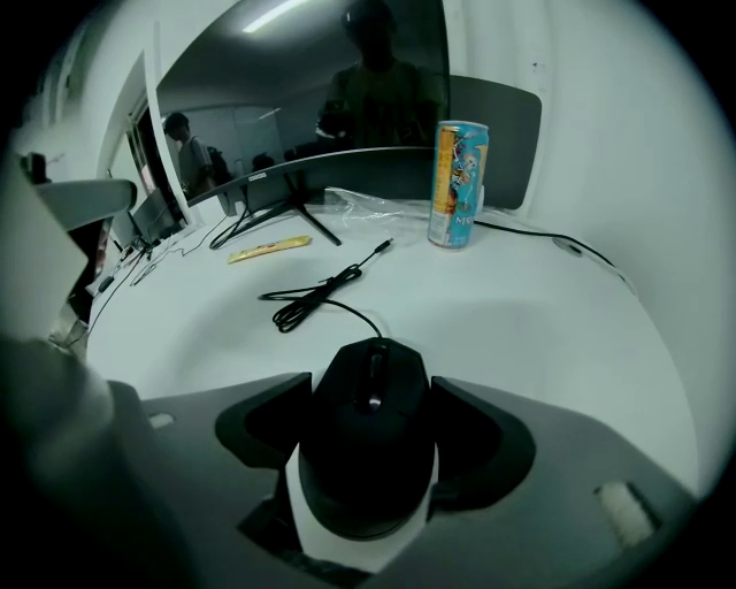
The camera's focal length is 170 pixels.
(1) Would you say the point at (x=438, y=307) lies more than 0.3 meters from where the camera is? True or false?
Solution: False
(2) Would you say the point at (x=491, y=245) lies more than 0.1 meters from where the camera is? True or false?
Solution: True
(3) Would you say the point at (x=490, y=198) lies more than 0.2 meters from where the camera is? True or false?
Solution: True
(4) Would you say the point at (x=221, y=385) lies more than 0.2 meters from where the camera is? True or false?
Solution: False
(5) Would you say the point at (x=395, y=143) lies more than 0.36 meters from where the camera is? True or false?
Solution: False
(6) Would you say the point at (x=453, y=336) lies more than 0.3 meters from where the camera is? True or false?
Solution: False
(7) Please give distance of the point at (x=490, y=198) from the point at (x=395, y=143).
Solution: 0.233 meters
